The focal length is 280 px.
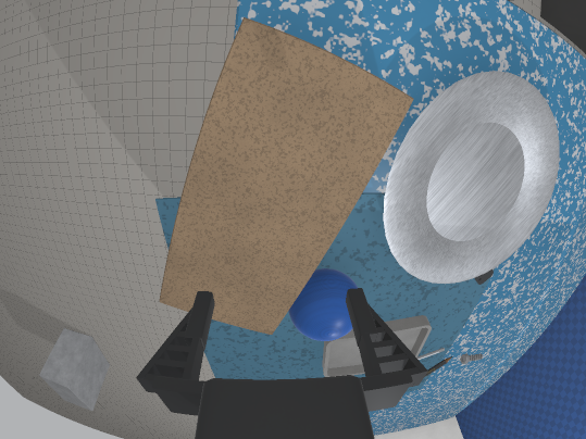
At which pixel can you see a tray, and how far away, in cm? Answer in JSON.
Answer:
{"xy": [349, 351], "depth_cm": 34.5}

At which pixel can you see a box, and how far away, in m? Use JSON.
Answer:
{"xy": [275, 174], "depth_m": 0.161}

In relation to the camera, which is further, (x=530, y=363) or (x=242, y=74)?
(x=530, y=363)

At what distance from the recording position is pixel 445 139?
0.653 ft

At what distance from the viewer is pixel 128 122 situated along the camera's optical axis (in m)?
0.778

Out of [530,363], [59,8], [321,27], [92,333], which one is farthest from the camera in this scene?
[92,333]

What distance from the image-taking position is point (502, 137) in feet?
0.659

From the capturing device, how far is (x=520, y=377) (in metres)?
0.486

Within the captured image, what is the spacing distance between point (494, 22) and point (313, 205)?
0.222m

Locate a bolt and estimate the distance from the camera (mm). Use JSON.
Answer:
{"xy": [468, 358], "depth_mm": 393}

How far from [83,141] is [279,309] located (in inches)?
39.21

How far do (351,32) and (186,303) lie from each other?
9.58 inches

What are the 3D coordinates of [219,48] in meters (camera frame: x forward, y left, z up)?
(0.691, 0.212, 0.492)

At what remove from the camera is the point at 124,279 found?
1124 mm

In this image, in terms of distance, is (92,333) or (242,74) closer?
(242,74)

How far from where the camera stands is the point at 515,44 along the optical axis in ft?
0.527

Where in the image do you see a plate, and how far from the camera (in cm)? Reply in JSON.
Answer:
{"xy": [471, 178], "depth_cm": 22.1}

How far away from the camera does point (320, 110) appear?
0.143 m

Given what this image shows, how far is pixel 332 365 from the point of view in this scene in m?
0.363

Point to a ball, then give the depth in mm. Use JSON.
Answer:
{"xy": [323, 305], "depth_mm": 215}

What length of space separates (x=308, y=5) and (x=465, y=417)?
3.526 ft

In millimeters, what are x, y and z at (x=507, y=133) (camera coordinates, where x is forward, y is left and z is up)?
(199, -197, 77)
